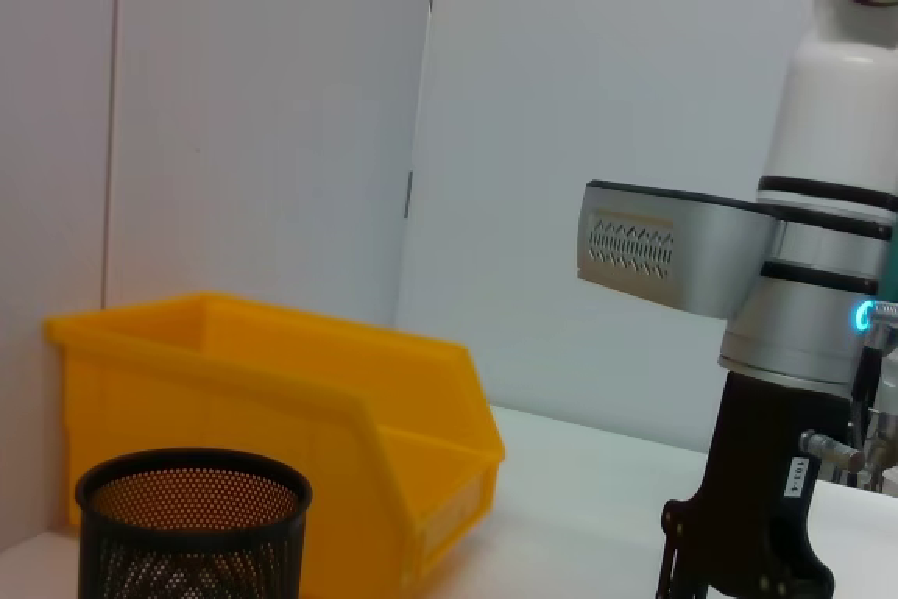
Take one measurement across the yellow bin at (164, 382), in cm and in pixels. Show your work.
True span: about 24.0 cm
Edge pixels: (64, 406), (492, 495)
Apparent span = sqrt((492 - 64)^2 + (495 - 406)^2) = 437 px
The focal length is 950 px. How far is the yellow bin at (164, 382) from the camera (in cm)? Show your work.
Depth = focal length * true span / apparent span = 950 * 24.0 / 437 = 52.2 cm
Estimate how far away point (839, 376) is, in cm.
35.7
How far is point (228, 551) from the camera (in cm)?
32.3
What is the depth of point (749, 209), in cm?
34.7
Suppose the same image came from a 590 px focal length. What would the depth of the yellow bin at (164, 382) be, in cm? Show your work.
Depth = focal length * true span / apparent span = 590 * 24.0 / 437 = 32.4 cm
